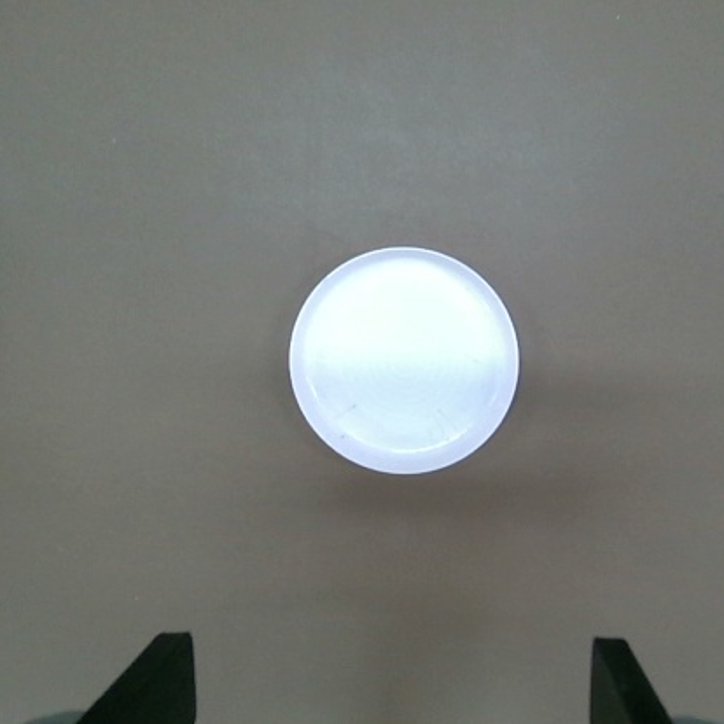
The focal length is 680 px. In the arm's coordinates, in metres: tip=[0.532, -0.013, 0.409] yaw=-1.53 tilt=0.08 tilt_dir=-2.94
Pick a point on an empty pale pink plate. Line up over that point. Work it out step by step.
Empty pale pink plate: pixel (403, 361)
Going straight down, the gripper lands at: (418, 385)
Gap right in the image ≈ -0.012 m
Gap up in the image ≈ 0.021 m
Image right, in the arm's axes = (cos(yaw), sin(yaw)) = (cos(-1.53), sin(-1.53)) = (0.041, -0.999)
Image up, in the arm's axes = (-sin(yaw), cos(yaw)) = (0.999, 0.041)
Move = gap right · image right + gap up · image up = -0.012 · (0.041, -0.999) + 0.021 · (0.999, 0.041) = (0.020, 0.013) m
New position = tip + move = (0.532, -0.013) + (0.020, 0.013) = (0.552, 0.000) m
Distance to move = √(0.020² + 0.013²) = 0.024 m
Already lined up (within 0.02 m)? 0.024 ≥ 0.02, so no
